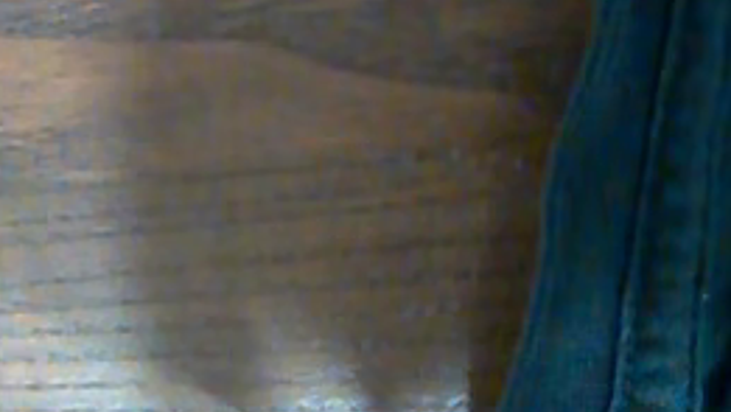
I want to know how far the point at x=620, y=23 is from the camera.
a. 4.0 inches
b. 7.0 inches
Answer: a
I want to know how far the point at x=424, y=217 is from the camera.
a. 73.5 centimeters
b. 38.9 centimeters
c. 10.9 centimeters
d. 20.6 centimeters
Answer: c
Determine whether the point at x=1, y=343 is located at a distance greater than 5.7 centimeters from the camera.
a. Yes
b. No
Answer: a
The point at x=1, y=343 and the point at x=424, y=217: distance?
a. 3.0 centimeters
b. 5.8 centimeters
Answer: b
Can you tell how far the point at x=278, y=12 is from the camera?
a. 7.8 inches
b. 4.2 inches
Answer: b
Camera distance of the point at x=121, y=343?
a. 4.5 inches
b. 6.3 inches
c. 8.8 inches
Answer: a
